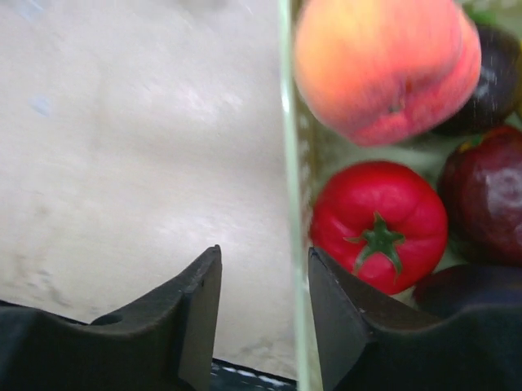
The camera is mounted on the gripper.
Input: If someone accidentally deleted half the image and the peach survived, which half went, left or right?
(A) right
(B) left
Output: B
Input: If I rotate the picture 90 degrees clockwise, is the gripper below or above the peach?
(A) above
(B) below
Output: A
